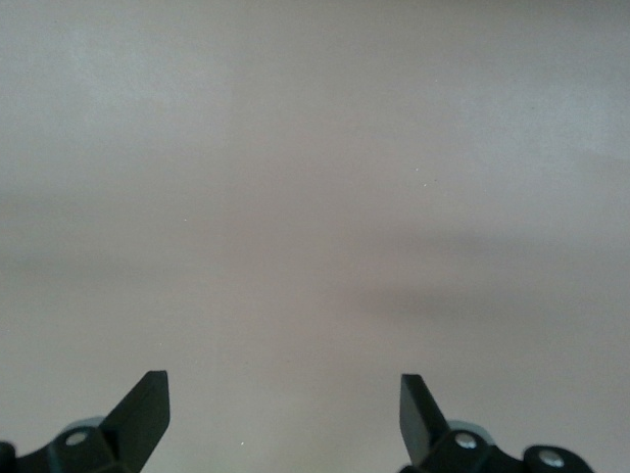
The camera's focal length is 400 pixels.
<question>which one is more distant the spot at x=577, y=384 or the spot at x=143, y=100
A: the spot at x=143, y=100
B: the spot at x=577, y=384</question>
<answer>B</answer>
<question>Work out how far the spot at x=143, y=100 is from the spot at x=93, y=339.
A: 0.12 m
B: 0.21 m
C: 0.35 m</question>
<answer>C</answer>
<question>depth of the spot at x=283, y=218
A: 0.53 m
B: 0.96 m</question>
<answer>A</answer>
<question>Work out how far the spot at x=48, y=358 is from the spot at x=39, y=426.
A: 0.09 m
B: 0.06 m
C: 0.04 m
D: 0.12 m</question>
<answer>D</answer>
<question>0.2 m: is the spot at x=48, y=358 farther than that from the camera?
A: No
B: Yes</question>
<answer>B</answer>
<question>Depth to the spot at x=39, y=426, please.
A: 0.60 m
B: 0.42 m</question>
<answer>A</answer>
<question>At what distance from the camera does the spot at x=93, y=339 appear?
A: 0.26 m
B: 0.12 m
C: 0.06 m
D: 0.57 m</question>
<answer>D</answer>
